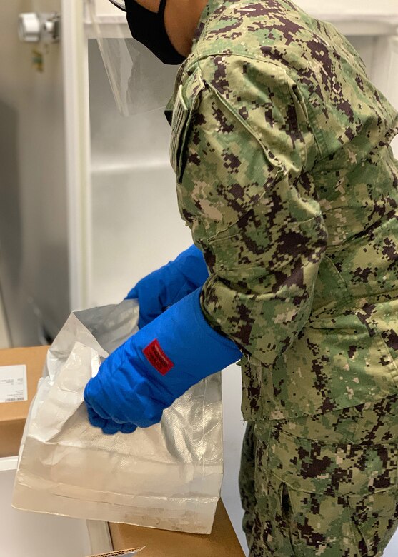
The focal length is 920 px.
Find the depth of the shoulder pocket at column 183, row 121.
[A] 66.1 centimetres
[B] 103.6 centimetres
B
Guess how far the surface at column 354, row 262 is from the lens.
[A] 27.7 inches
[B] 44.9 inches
B
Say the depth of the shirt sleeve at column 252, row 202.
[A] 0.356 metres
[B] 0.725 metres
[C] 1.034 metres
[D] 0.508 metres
C
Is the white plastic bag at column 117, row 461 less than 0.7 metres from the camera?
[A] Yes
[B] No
B
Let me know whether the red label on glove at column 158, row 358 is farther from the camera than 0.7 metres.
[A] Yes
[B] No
A
